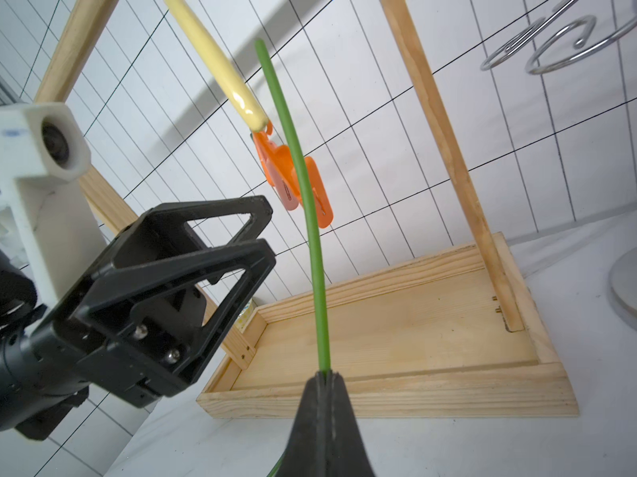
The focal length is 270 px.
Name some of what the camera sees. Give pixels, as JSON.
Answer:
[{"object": "end clip", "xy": [322, 205]}]

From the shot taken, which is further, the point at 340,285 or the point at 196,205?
the point at 340,285

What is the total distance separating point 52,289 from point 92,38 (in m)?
0.344

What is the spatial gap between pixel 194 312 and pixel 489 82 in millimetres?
469

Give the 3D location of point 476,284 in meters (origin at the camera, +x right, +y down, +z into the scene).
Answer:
(0.252, 0.069, 0.419)

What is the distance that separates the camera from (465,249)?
1.419 feet

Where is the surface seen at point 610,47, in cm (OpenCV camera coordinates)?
(35.9, -21.8, 31.9)

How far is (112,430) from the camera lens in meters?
0.675

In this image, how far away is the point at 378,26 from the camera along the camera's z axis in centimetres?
40.7

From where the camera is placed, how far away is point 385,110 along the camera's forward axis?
0.453m

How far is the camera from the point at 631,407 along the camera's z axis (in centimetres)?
22.7

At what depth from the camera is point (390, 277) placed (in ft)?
1.672

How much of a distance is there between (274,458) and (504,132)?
1.879 ft

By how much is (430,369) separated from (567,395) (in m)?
0.144

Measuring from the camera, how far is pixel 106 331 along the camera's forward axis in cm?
11.5

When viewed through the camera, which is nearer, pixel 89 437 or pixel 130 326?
pixel 130 326

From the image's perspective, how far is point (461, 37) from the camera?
14.67 inches

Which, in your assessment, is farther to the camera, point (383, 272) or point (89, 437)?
point (89, 437)
